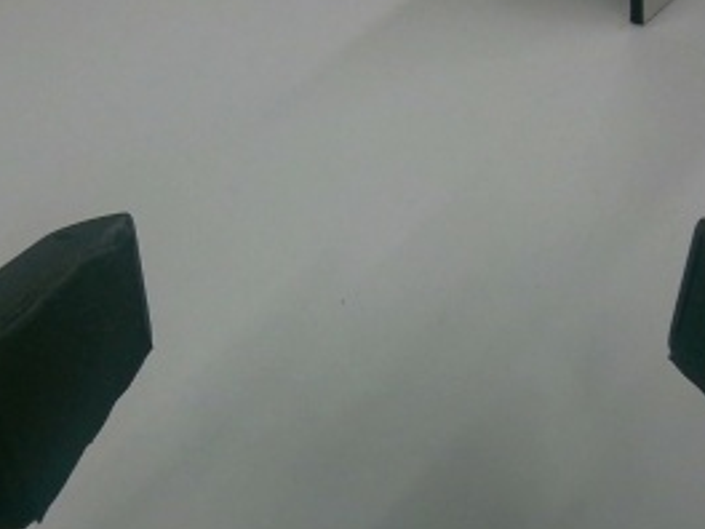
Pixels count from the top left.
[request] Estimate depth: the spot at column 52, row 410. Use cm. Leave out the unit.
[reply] 7.0
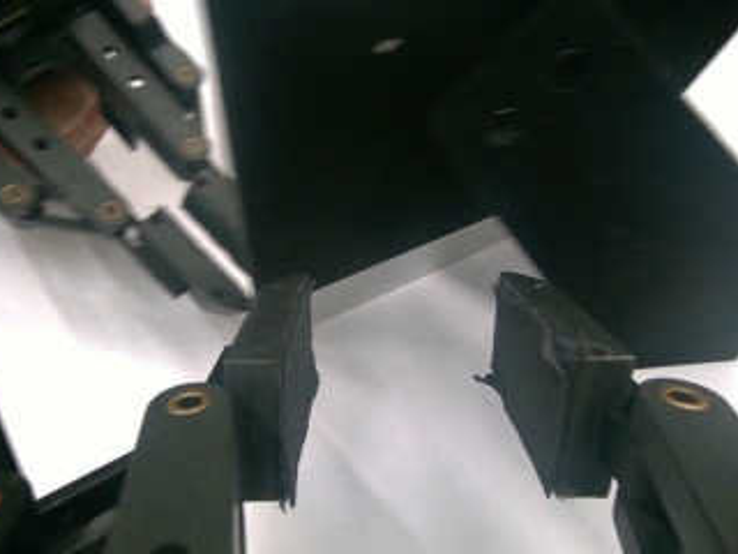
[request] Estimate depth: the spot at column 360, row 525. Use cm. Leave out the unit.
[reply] 13.9
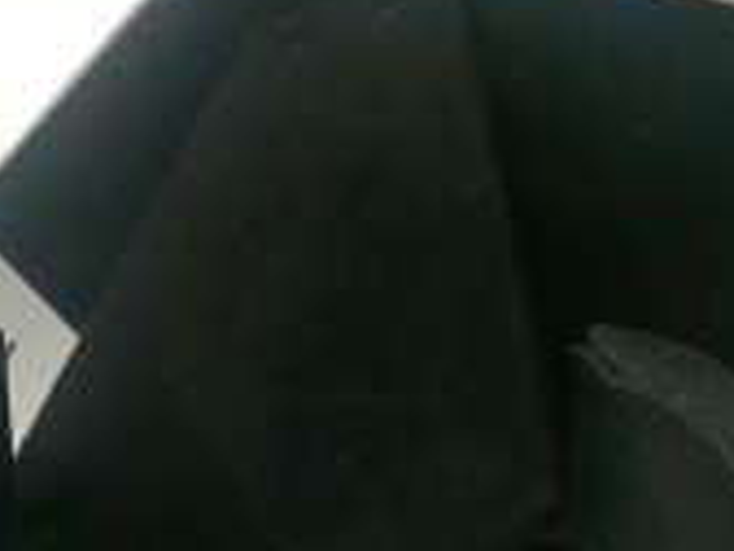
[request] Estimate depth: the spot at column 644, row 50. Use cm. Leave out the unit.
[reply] 15.6
